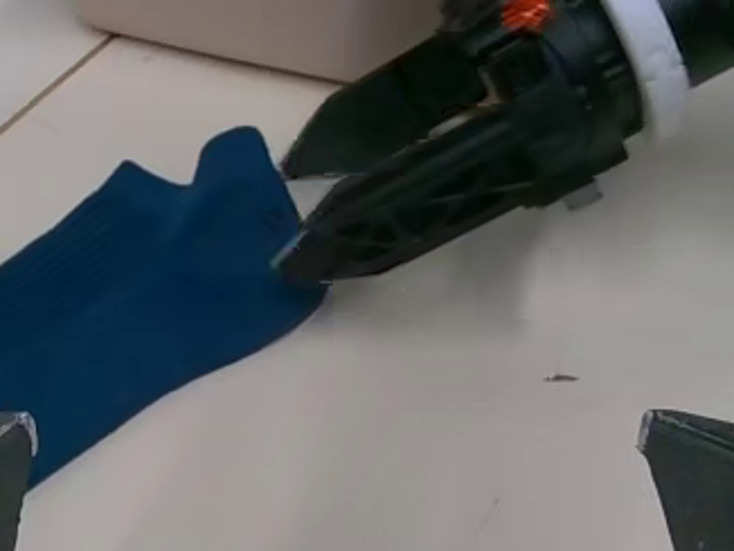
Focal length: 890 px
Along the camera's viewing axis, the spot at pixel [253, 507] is 21.6 centimetres out.
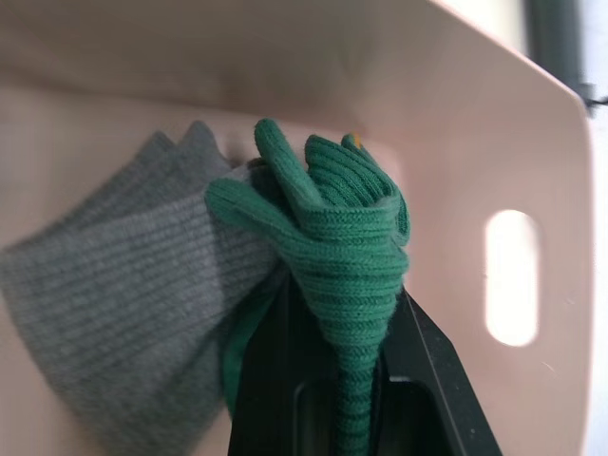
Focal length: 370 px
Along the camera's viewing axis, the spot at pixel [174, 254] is 8.0 centimetres out.
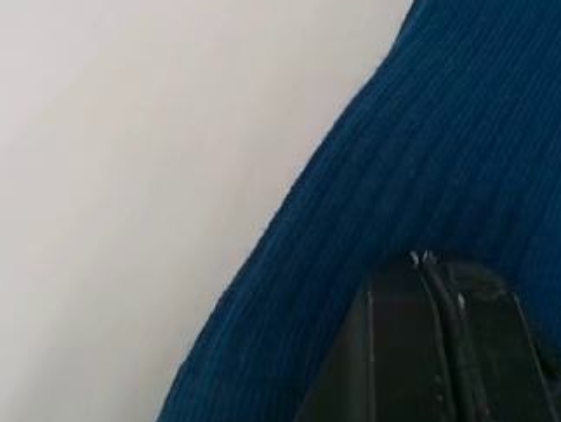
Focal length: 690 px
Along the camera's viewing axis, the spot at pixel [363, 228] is 9.3 centimetres out.
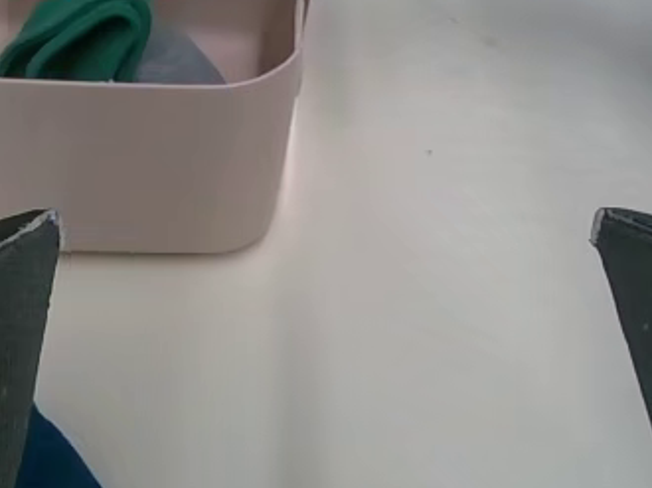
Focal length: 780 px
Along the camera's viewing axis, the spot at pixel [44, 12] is 27.9 centimetres out.
